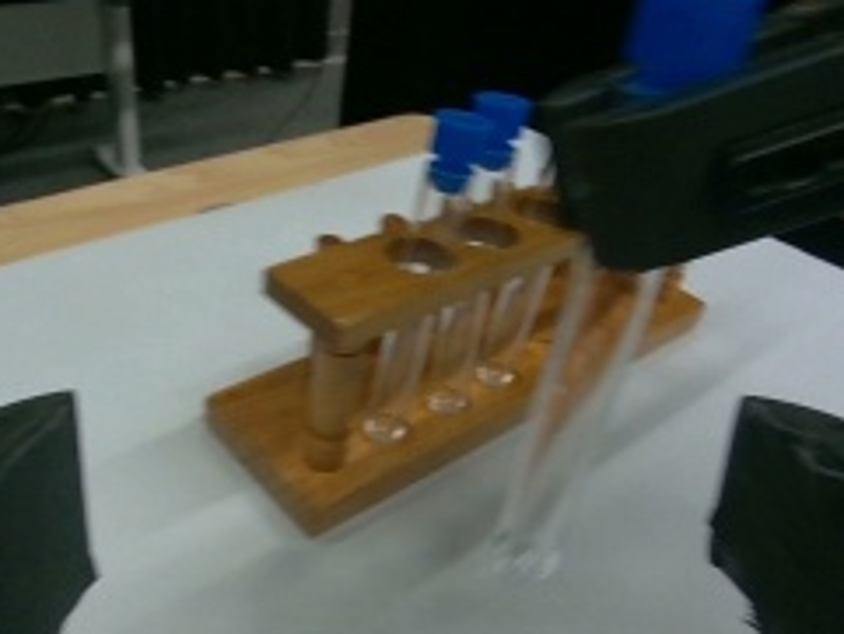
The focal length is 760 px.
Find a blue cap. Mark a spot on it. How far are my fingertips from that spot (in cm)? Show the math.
Where the fingertips would meet: pixel (394, 458), depth ≈ 11.4 cm
Blue cap: pixel (691, 29), depth ≈ 11.3 cm
Ahead = object depth − fingertip depth = 11.3 − 11.4 = -0.1 cm
Right of the fingertips ≈ 4.5 cm
Down from the fingertips ≈ -6.4 cm
Total distance = √(ahead² + right² + down²) = √((-0.1)² + 4.5² + (-6.4)²) = 7.8 cm
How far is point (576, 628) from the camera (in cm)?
23.5
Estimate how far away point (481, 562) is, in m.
0.252
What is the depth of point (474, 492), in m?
0.277
